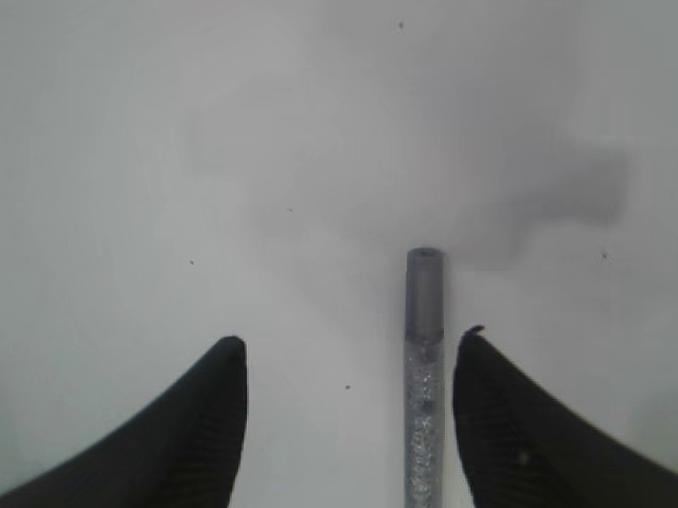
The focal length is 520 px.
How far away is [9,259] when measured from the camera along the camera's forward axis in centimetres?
24.6

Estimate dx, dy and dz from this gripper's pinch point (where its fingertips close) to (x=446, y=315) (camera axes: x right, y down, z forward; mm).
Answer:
(37, -3, 72)

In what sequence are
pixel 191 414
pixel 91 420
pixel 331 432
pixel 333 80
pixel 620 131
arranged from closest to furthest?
pixel 191 414, pixel 620 131, pixel 333 80, pixel 331 432, pixel 91 420

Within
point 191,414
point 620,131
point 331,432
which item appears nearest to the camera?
point 191,414

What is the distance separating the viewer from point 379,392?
0.210m

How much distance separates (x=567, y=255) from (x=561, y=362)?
0.040m

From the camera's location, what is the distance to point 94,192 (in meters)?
0.221

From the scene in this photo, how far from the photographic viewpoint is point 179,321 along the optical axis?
0.228 m

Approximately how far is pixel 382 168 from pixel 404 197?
0.041ft

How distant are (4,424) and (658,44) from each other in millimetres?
340

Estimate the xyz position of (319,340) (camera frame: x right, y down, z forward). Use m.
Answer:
(-0.008, 0.042, 0.211)

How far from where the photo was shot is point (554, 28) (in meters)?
0.156

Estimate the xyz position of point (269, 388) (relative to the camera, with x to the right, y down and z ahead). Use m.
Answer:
(-0.030, 0.066, 0.225)

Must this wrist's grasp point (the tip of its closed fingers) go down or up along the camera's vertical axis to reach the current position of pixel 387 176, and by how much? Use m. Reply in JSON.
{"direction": "up", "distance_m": 0.053}

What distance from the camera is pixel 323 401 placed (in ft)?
0.719

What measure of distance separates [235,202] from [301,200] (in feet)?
0.090

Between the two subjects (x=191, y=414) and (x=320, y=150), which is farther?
(x=320, y=150)

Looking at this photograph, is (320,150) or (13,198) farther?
(13,198)

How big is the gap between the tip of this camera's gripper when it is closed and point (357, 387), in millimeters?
97

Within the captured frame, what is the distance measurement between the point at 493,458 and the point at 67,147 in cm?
20.3

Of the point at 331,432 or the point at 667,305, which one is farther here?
the point at 331,432

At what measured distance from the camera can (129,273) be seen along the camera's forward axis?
22.8 centimetres

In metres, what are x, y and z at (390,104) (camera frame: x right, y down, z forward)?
(0.017, -0.045, 0.176)

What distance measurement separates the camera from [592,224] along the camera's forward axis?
169 mm

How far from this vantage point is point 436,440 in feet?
0.657

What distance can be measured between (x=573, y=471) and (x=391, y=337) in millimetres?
133

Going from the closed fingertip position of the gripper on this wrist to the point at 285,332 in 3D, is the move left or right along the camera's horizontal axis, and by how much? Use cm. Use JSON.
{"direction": "left", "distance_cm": 2.4}
